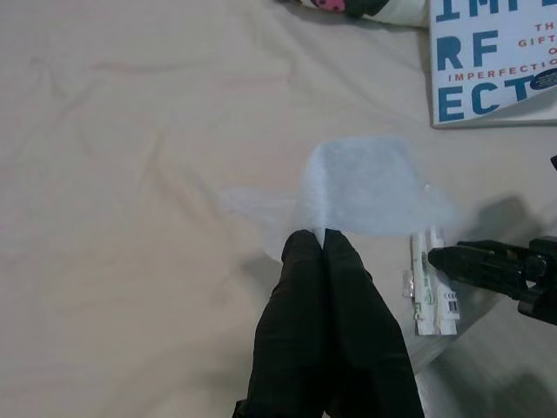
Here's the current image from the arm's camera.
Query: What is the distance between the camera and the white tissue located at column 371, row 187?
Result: 11.8 centimetres.
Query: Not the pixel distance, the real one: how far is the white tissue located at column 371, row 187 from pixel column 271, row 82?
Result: 36.4 centimetres.
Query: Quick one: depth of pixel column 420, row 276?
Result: 31.1 centimetres.
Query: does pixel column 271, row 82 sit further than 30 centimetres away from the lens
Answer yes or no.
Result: Yes.
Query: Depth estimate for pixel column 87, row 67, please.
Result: 51.3 centimetres.
